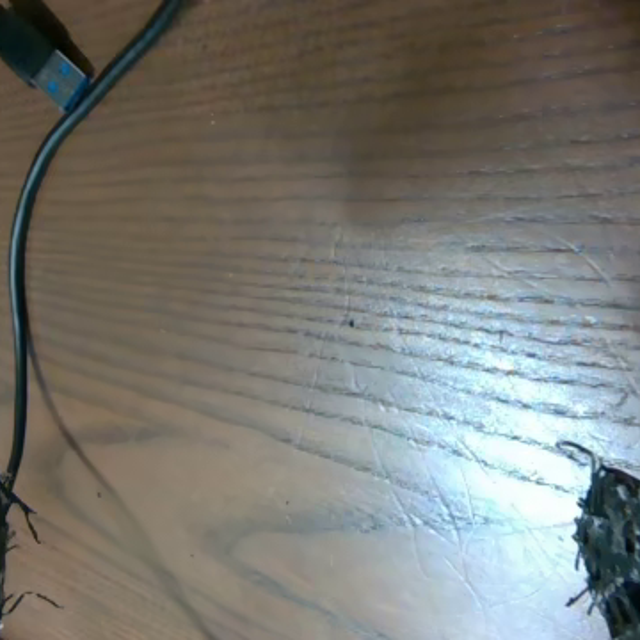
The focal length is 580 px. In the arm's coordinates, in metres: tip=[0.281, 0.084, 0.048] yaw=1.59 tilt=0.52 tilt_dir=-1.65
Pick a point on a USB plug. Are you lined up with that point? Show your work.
USB plug: at (20, 43)
Going straight down, the gripper lands at: (403, 379)
Offset right in the picture ≈ -0.115 m
Offset up in the picture ≈ 0.079 m
Picture right, in the arm's axes = (cos(yaw), sin(yaw)) = (cos(1.59), sin(1.59)) = (-0.019, 1.000)
Picture up, in the arm's axes = (-sin(yaw), cos(yaw)) = (-1.000, -0.019)
Move = offset right * picture right + offset up * picture up = -0.115 * (-0.019, 1.000) + 0.079 * (-1.000, -0.019) = (-0.077, -0.117) m
Target = tip + move = (0.281, 0.084) + (-0.077, -0.117) = (0.204, -0.033) m
Distance to move = sqrt((-0.077)^2 + (-0.117)^2) = 0.140 m
Lined up (within 0.02 m)? 0.140 >= 0.02, so no
